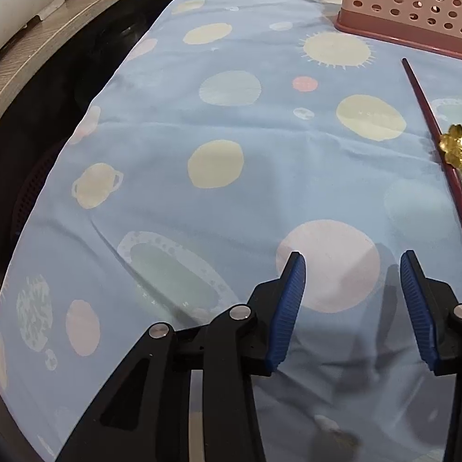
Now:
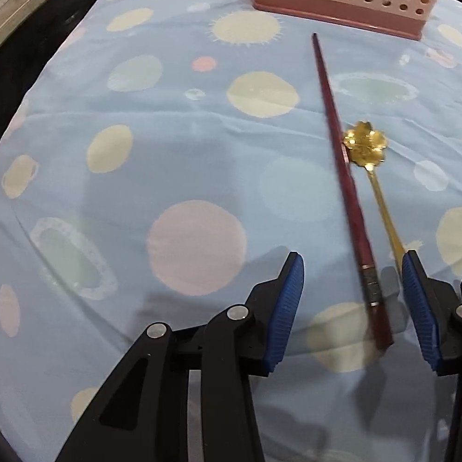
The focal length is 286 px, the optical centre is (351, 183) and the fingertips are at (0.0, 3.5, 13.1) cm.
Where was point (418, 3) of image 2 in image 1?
out of view
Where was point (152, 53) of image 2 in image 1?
[245, 69]
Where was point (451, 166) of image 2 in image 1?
out of view
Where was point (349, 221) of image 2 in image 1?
out of view
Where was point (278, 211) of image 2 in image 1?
[406, 231]
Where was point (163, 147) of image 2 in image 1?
[280, 165]
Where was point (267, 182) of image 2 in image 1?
[393, 204]
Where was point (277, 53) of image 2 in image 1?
[373, 76]
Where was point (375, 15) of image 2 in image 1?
[454, 41]
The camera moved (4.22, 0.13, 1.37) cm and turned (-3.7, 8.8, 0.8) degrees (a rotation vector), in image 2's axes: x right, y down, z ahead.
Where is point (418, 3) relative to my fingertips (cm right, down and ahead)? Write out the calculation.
Match in image 1: out of view, so can't triangulate
Depth ≈ 24.3 cm
Right of the camera ≈ 6.8 cm
Down from the camera ≈ -18.3 cm
Offset = (right, down, depth) - fingertips = (6.8, -18.3, 24.3) - (0.0, 3.5, 13.1) = (6.8, -21.8, 11.2) cm
Between the fingers? no
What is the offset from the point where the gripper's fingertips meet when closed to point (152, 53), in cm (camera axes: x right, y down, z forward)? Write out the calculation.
Match in image 1: (245, 69)
Lens distortion: too large to triangulate
Depth ≈ 16.9 cm
Right of the camera ≈ -15.9 cm
Down from the camera ≈ -10.3 cm
Offset = (right, down, depth) - fingertips = (-15.9, -10.3, 16.9) - (0.0, 3.5, 13.1) = (-15.9, -13.8, 3.8) cm
Between the fingers? no
